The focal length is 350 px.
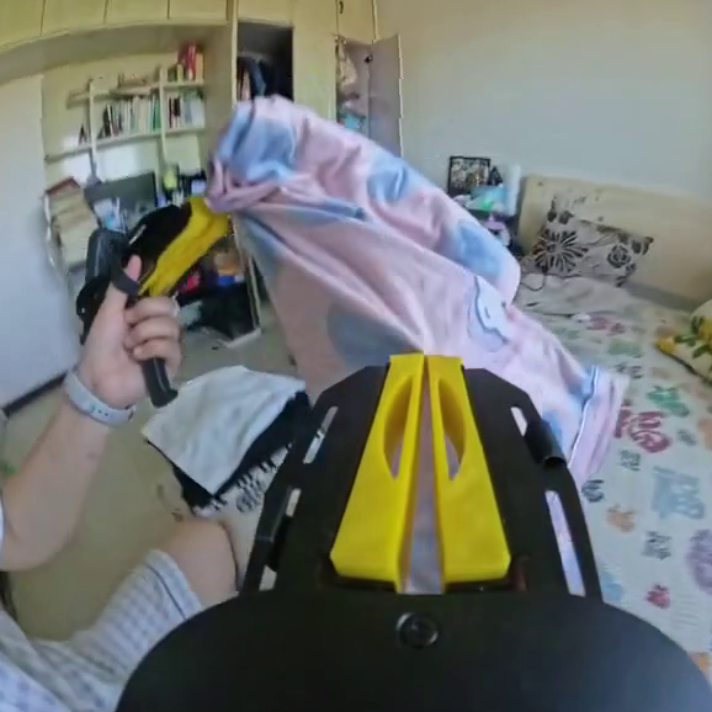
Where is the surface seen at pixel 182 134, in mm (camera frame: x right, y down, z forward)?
(-1365, -1618, 2194)

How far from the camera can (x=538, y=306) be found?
1345 mm

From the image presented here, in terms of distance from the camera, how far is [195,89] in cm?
206.4

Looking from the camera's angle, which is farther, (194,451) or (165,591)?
(194,451)

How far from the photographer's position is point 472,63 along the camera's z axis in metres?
1.739

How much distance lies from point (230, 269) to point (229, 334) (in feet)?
1.507

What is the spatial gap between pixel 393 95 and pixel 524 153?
114.6cm

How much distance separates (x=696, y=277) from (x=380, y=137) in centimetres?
236.8

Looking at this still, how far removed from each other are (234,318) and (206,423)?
5.870ft

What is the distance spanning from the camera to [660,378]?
0.835 meters

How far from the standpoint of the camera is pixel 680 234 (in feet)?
3.909

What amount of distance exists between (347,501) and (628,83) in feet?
7.704

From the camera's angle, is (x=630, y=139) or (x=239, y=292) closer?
(x=630, y=139)

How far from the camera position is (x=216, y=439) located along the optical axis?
664mm

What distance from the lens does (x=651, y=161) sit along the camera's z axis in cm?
123.4

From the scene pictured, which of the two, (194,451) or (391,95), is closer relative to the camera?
(194,451)

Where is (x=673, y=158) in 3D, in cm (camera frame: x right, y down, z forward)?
(158.3, -108.2, 113.3)

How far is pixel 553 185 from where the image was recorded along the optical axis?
1.644 meters

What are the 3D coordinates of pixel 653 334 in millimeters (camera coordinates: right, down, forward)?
(1188, -99, 1066)

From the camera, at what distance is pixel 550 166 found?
65.58 inches

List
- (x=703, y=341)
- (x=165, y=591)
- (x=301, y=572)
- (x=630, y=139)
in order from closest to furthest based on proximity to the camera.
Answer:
(x=301, y=572), (x=165, y=591), (x=703, y=341), (x=630, y=139)

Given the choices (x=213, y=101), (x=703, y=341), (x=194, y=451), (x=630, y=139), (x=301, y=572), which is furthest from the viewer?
(x=213, y=101)

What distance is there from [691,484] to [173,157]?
3.225 meters
